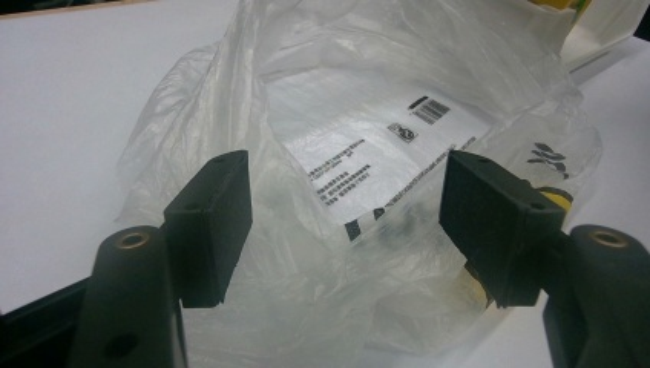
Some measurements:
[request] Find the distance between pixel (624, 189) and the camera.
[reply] It's 269 millimetres away.
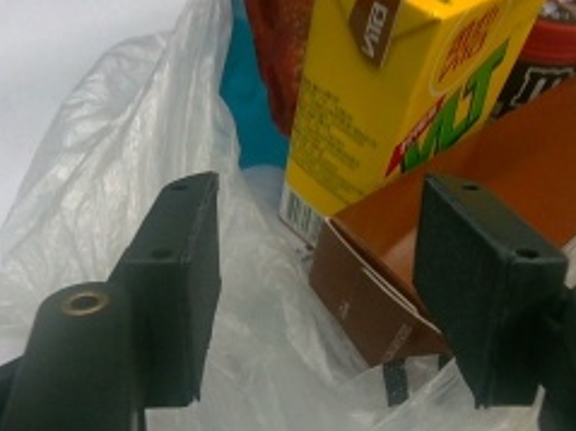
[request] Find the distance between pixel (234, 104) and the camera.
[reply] It's 216 millimetres away.
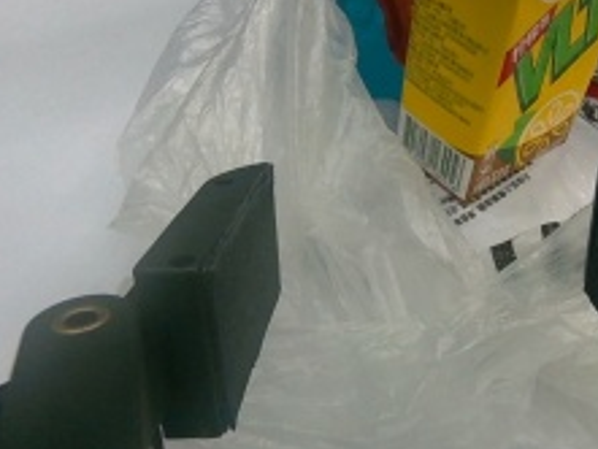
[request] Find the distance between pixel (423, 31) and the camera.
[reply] It's 191 millimetres away.
